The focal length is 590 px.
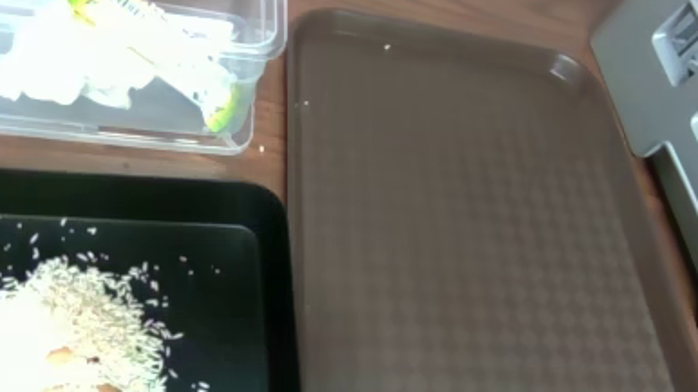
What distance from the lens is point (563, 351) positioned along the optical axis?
0.427m

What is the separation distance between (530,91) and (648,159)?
0.393 ft

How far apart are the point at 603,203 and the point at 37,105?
1.465 ft

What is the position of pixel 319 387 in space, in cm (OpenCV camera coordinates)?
(-1.9, 11.8, 35.6)

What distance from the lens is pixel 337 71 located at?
0.502 meters

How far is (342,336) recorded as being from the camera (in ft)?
1.241

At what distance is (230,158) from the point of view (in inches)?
16.64

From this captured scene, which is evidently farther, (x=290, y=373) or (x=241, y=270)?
(x=241, y=270)

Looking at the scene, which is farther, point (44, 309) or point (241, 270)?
point (241, 270)

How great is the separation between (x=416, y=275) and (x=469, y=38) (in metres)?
0.251

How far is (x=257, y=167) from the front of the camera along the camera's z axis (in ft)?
1.401

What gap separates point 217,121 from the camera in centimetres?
42.0

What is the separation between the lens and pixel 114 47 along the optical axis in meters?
0.336

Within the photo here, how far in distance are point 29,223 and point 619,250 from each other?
440 mm

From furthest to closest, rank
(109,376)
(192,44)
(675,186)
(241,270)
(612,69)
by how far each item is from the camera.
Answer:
(612,69)
(675,186)
(241,270)
(192,44)
(109,376)

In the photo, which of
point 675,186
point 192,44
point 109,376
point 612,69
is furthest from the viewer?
point 612,69

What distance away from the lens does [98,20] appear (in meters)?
0.382

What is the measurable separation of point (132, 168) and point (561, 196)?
0.341m

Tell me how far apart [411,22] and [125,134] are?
0.912 feet

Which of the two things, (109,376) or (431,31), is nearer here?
(109,376)

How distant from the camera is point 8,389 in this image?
0.958 ft

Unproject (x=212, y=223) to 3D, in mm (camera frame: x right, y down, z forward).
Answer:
(-92, 18, 387)

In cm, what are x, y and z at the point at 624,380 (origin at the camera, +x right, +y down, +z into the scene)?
(19.1, 13.0, 43.1)
